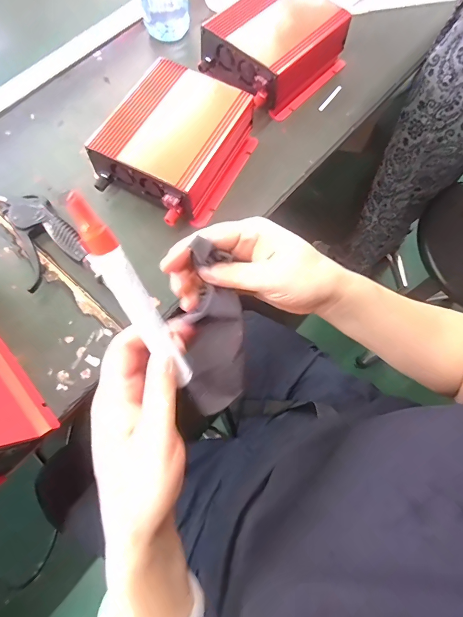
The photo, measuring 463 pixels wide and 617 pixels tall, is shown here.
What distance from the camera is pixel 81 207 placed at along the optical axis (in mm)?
179

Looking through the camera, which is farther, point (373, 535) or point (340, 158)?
point (340, 158)

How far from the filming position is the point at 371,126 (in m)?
1.274

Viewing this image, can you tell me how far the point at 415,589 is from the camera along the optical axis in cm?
17.1

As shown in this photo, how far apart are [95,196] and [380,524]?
45.8 centimetres

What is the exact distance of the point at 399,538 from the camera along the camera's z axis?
0.190 meters

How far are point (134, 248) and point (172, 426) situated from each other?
291 mm

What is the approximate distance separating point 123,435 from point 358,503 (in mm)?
154

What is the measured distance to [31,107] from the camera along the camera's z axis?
50.2 cm

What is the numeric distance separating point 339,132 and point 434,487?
1.545 ft

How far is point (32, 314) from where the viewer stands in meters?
0.410

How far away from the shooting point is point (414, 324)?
0.315 m

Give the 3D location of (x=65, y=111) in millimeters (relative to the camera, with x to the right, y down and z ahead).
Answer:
(-240, -284, 501)

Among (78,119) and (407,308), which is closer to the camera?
(407,308)

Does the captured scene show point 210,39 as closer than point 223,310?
No

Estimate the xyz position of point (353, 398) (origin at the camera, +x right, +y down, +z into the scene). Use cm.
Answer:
(15.6, 11.4, 44.2)

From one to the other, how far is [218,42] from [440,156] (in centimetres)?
42.4

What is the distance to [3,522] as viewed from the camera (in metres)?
0.911

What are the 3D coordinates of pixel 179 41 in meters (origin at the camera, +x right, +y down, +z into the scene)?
(-0.085, -0.435, 0.565)

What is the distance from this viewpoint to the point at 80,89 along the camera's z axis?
51.6 cm

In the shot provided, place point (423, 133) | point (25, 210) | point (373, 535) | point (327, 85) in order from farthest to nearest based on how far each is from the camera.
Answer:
1. point (423, 133)
2. point (327, 85)
3. point (25, 210)
4. point (373, 535)

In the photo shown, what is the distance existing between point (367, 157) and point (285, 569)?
4.821 ft

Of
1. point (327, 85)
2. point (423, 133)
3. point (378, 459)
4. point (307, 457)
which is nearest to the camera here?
point (378, 459)
